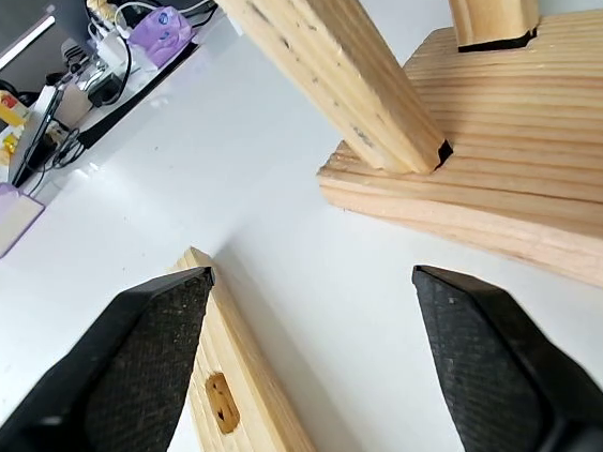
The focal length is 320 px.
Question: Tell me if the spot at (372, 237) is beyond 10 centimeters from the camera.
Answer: yes

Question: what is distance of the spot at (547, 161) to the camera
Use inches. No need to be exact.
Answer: roughly 5 inches

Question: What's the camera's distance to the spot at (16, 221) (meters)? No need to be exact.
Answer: roughly 0.50 meters

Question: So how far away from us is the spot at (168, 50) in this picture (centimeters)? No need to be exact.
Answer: roughly 70 centimeters

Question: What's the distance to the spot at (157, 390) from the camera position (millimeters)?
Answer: roughly 66 millimeters

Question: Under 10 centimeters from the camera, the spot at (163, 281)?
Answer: yes

